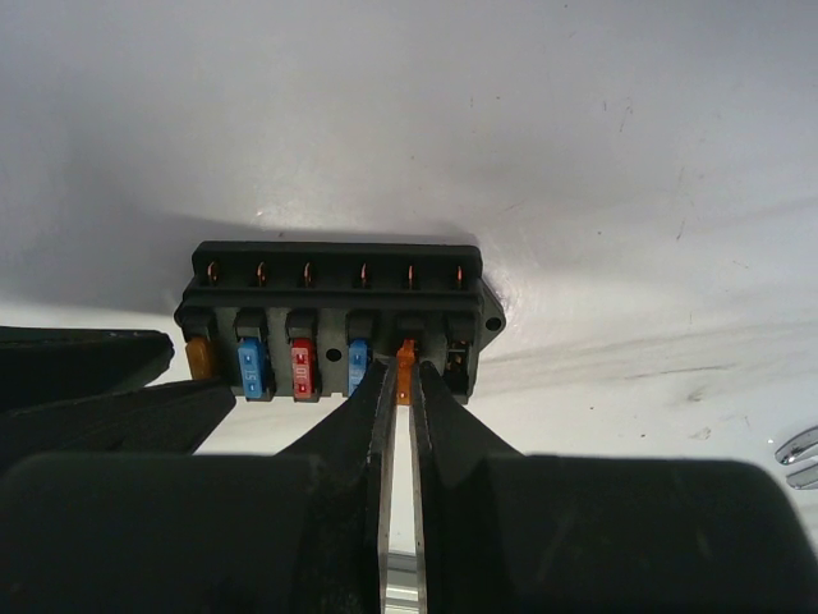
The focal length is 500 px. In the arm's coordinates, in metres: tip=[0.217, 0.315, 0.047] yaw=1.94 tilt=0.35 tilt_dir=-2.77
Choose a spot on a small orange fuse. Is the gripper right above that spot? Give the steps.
Small orange fuse: pixel (407, 351)
Where the gripper would land: (394, 351)
Gap right in the picture ~ 0.004 m
Gap up in the picture ~ 0.004 m
Picture right, in the arm's axes = (cos(yaw), sin(yaw)) = (cos(1.94), sin(1.94)) = (-0.361, 0.933)
Picture up, in the arm's axes = (-sin(yaw), cos(yaw)) = (-0.933, -0.361)
Move = gap right * picture right + gap up * picture up = 0.004 * (-0.361, 0.933) + 0.004 * (-0.933, -0.361) = (-0.005, 0.002) m
Goal = tip + move = (0.217, 0.315) + (-0.005, 0.002) = (0.212, 0.317) m
Distance to move = sqrt((-0.005)**2 + 0.002**2) = 0.005 m
Lined up (within 0.02 m)? 0.005 < 0.02, so yes
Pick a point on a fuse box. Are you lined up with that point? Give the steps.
Fuse box: pixel (279, 319)
Where the gripper would land: (394, 351)
Gap right in the picture ~ -0.035 m
Gap up in the picture ~ 0.011 m
Picture right, in the arm's axes = (cos(yaw), sin(yaw)) = (cos(1.94), sin(1.94)) = (-0.361, 0.933)
Picture up, in the arm's axes = (-sin(yaw), cos(yaw)) = (-0.933, -0.361)
Move = gap right * picture right + gap up * picture up = -0.035 * (-0.361, 0.933) + 0.011 * (-0.933, -0.361) = (0.002, -0.037) m
Goal = tip + move = (0.217, 0.315) + (0.002, -0.037) = (0.219, 0.278) m
Distance to move = sqrt(0.002**2 + (-0.037)**2) = 0.037 m
Lined up (within 0.02 m)? 0.037 >= 0.02, so no
